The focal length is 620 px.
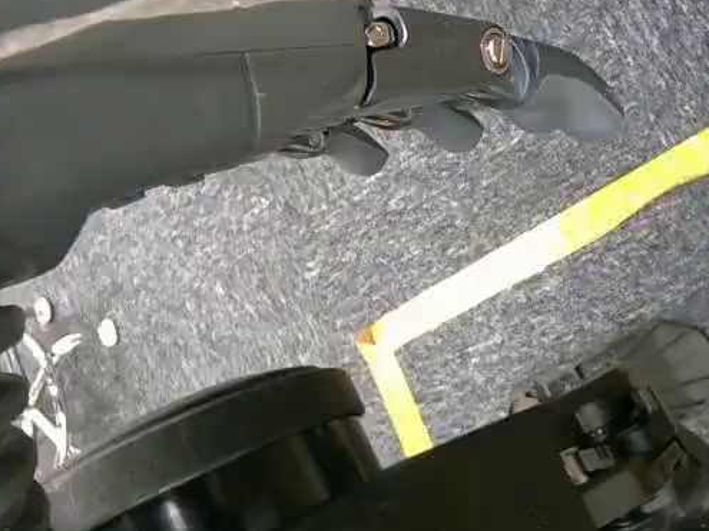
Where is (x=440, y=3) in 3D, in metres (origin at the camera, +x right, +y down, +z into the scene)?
(0.103, -0.309, 0.721)

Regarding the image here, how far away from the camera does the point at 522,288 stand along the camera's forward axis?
0.668 meters

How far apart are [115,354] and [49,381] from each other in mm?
201

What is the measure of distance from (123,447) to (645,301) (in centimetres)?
54.8

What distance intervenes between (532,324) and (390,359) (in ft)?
0.639

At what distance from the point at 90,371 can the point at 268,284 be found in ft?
1.459

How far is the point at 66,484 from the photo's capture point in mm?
178

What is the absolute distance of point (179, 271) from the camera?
1000 millimetres

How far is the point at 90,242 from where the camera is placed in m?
1.128

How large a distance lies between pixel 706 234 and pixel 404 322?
36.1cm

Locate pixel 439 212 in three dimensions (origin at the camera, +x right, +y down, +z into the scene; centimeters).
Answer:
(10.3, -6.3, 72.9)

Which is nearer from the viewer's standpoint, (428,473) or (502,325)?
(428,473)

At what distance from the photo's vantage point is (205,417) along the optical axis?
17.5 cm

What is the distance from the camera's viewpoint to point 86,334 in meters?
1.139

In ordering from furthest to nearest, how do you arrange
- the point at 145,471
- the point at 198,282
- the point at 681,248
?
1. the point at 198,282
2. the point at 681,248
3. the point at 145,471

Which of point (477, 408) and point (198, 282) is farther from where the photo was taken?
point (198, 282)

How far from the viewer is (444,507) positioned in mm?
180

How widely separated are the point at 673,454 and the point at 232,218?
77.8 centimetres

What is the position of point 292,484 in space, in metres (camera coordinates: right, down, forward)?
(-0.017, 0.062, 0.175)

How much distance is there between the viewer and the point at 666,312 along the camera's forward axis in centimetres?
57.7

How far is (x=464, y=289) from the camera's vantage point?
27.98 inches

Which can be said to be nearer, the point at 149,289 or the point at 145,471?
the point at 145,471

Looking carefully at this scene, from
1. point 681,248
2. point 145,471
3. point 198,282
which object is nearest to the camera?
point 145,471
